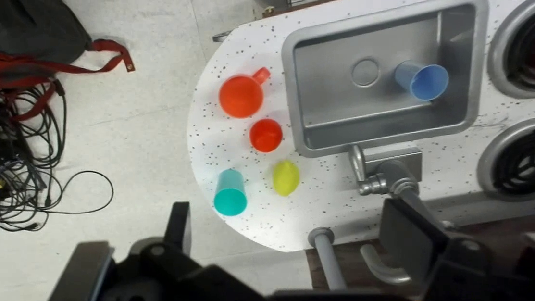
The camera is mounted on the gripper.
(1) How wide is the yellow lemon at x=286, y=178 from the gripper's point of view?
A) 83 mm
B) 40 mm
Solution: B
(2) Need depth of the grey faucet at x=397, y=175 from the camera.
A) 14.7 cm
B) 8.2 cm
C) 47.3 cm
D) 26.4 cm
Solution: C
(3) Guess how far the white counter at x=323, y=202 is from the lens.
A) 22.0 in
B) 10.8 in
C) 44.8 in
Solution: A
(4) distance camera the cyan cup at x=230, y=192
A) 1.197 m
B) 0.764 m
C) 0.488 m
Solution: C
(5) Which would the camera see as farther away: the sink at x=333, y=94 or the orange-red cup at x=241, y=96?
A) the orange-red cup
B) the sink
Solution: B
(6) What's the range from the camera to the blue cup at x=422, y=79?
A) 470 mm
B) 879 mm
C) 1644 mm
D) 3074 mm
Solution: A
